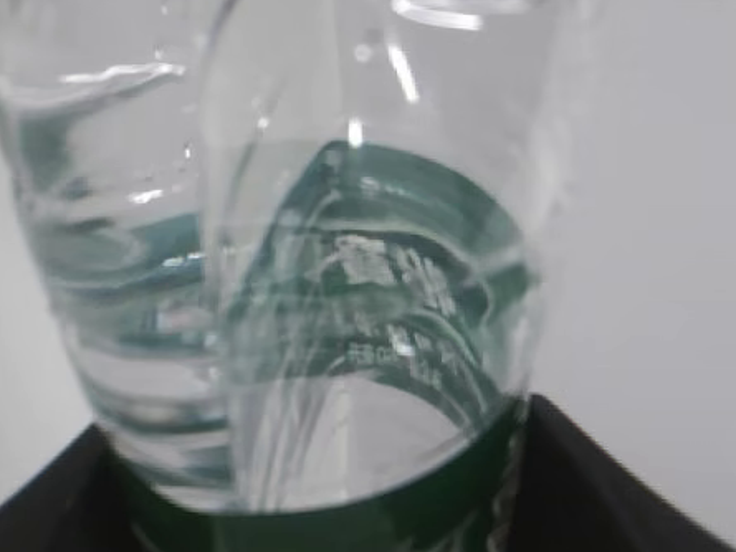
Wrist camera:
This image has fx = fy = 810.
- Is the spot at column 348, row 544 more than 17 cm from where the picture was taken? Return a boolean.
= False
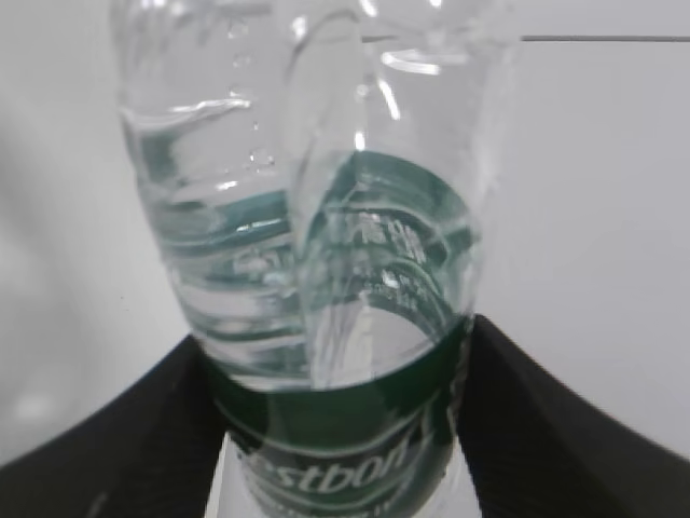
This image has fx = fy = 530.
- Is the spot at column 70, row 214 more than 10 cm from where the picture was taken? Return a boolean.
= True
